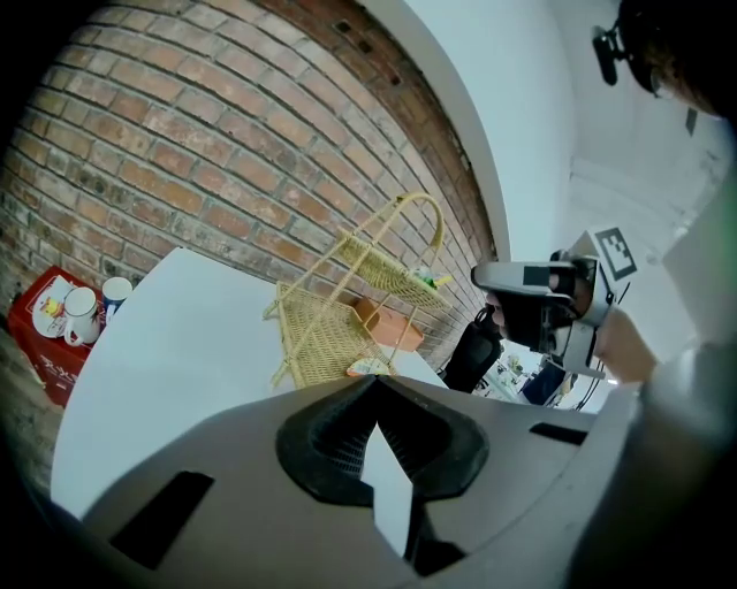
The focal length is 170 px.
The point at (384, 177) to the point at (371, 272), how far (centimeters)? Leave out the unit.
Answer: 35.7
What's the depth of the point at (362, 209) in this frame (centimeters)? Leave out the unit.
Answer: 44.0
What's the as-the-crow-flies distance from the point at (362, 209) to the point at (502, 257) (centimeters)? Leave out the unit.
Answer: 91.9
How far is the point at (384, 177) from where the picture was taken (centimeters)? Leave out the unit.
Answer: 41.8
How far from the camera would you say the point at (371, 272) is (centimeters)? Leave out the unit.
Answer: 20.7
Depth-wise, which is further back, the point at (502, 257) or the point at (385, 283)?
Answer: point at (502, 257)
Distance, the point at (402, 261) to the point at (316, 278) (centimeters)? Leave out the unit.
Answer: 30.9
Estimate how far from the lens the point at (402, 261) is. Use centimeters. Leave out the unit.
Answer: 61.5
